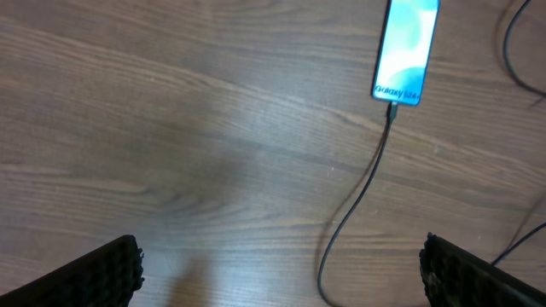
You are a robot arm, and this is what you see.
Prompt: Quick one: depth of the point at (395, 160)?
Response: 41.9 cm

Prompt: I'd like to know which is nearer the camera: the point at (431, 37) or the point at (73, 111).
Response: the point at (73, 111)

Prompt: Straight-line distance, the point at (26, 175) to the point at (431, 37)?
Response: 57.4 cm

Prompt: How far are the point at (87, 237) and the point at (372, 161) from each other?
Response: 40.7 cm

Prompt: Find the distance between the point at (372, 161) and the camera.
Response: 41.3 cm

